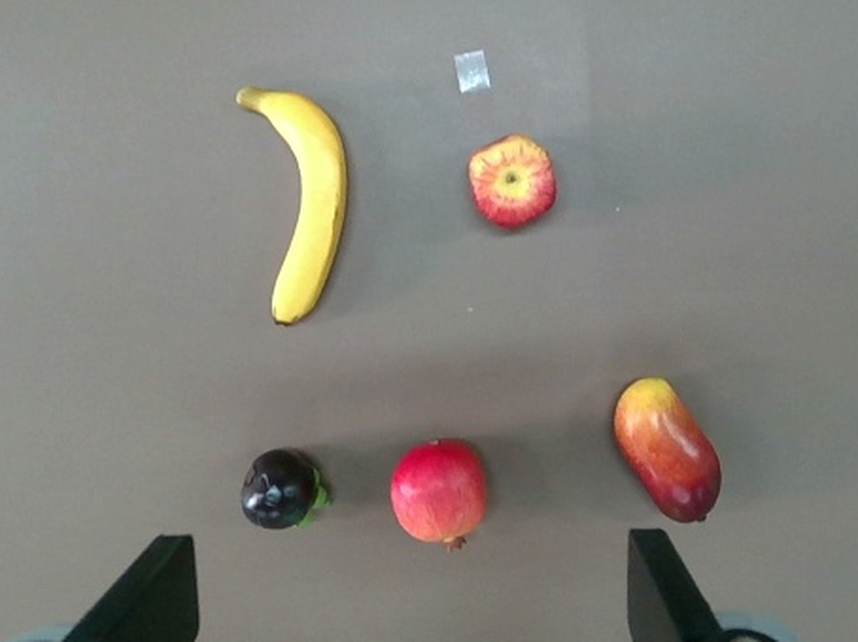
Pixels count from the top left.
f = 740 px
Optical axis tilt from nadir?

11°

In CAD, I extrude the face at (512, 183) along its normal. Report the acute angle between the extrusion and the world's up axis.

6°

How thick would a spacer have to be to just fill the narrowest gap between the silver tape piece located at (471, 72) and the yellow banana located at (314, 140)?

10.1 cm

